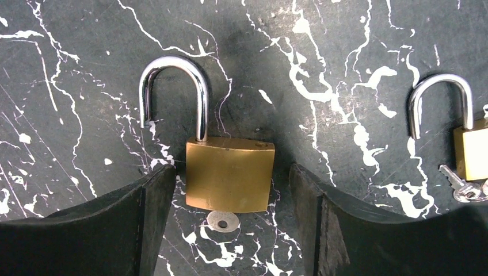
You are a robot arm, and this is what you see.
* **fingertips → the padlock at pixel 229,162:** 0.7 inches.
